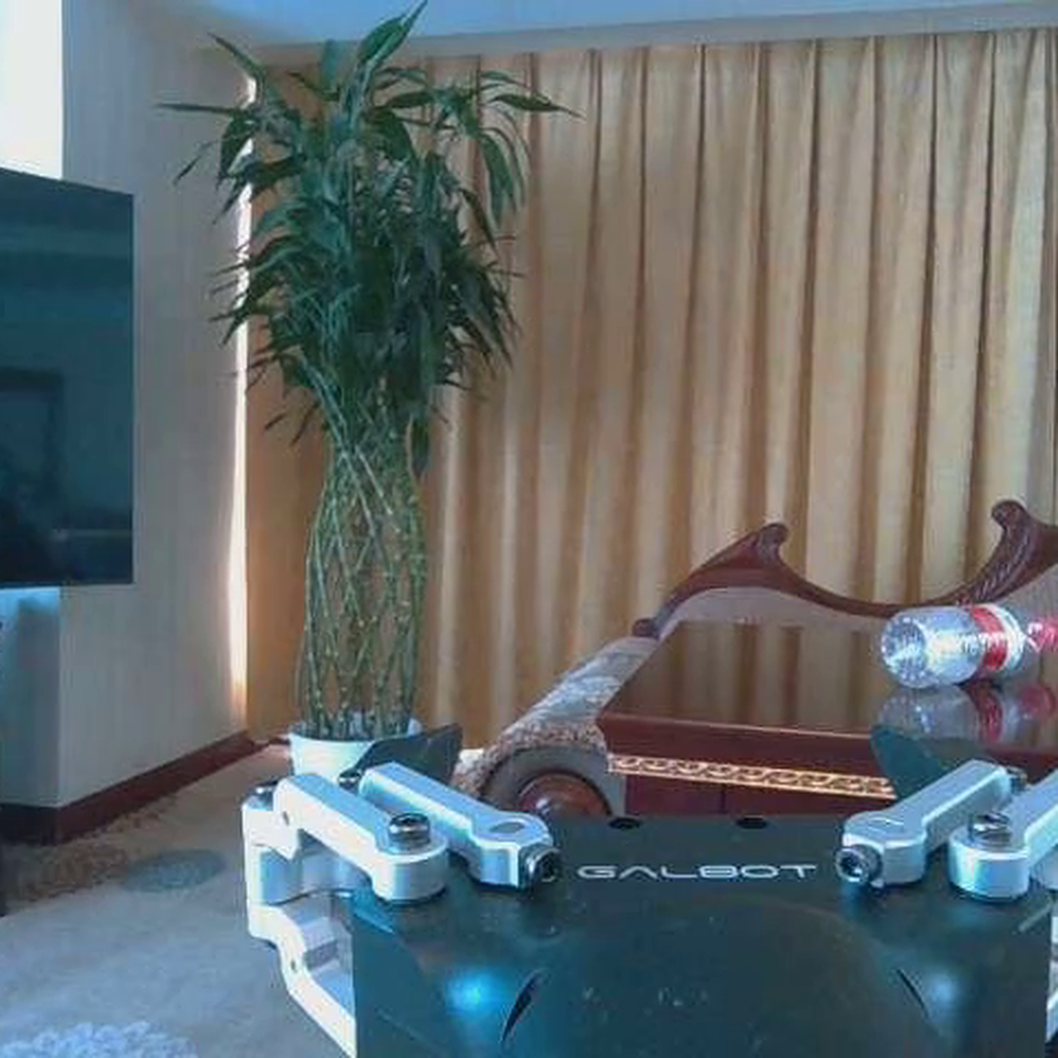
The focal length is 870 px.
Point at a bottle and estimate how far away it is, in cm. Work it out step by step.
Position in the image: (964, 644)
Endpoints: (967, 608), (974, 680)
Size in pixels = sqrt((974 - 967)^2 + (680 - 608)^2) = 72 px
True size ≈ 6.1 cm
Distance = focal length * true size / size in pixels = 870 * 6.1 / 72 = 73.7 cm
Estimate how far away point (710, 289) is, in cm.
269.2
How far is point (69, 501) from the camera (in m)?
2.02
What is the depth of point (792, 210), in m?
2.64
